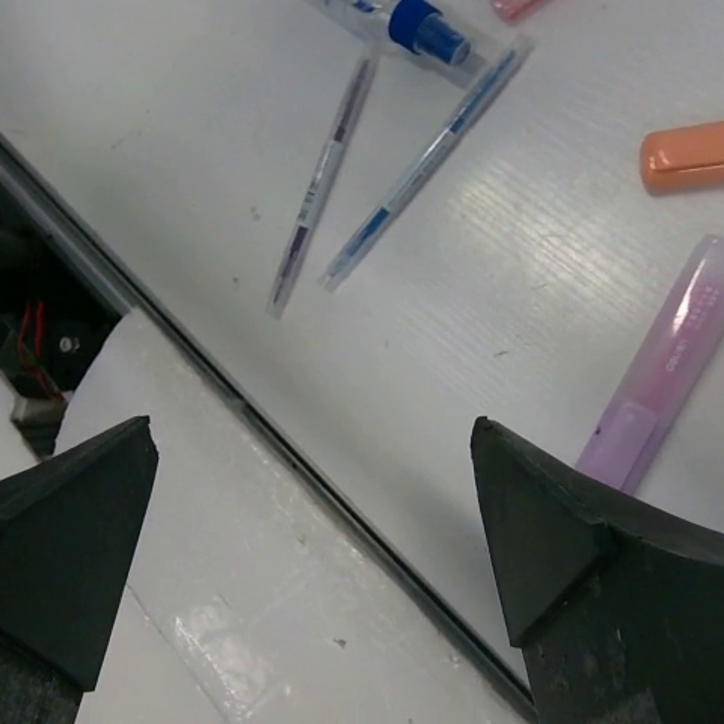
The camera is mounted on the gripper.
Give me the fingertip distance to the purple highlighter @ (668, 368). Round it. 6 inches
